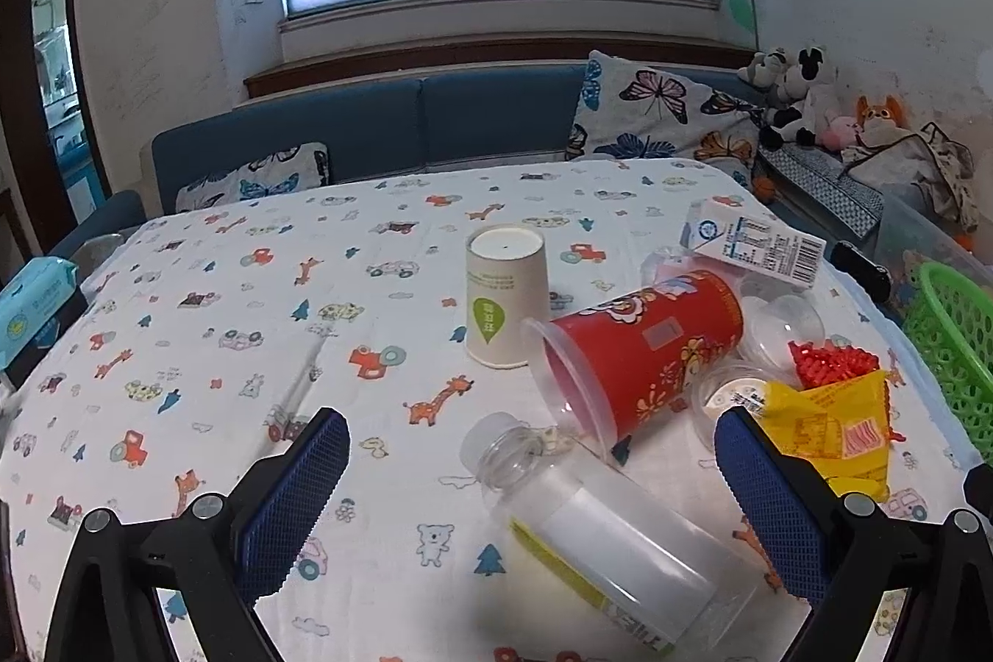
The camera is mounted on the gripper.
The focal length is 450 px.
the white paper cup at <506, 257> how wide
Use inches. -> About 2.2 inches
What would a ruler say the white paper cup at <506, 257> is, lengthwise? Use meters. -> About 0.101 meters
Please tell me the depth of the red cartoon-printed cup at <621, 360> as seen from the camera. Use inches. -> About 8.4 inches
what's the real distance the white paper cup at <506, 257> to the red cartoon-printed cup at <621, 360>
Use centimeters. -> About 10.7 centimeters
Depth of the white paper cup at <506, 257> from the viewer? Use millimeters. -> About 286 millimeters
